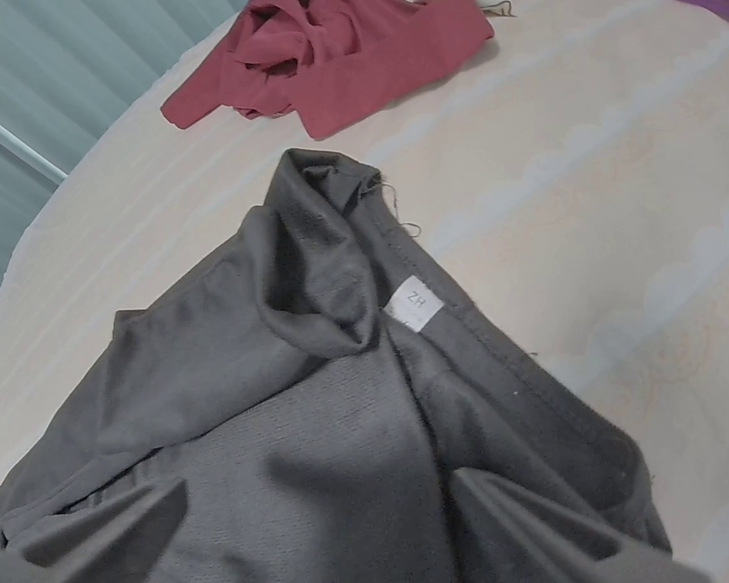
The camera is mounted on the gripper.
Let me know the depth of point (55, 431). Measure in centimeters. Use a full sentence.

The camera sees point (55, 431) at a depth of 18.5 cm.

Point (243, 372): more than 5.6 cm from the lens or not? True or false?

true

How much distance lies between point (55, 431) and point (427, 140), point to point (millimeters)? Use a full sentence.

The 3D distance between point (55, 431) and point (427, 140) comes to 356 mm.

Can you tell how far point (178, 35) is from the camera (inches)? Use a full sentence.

The z-distance from the camera to point (178, 35) is 39.8 in.

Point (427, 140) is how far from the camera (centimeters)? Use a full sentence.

Point (427, 140) lies at roughly 18.2 cm from the camera.

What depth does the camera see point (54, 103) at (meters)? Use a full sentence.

The camera is separated from point (54, 103) by 0.898 m.

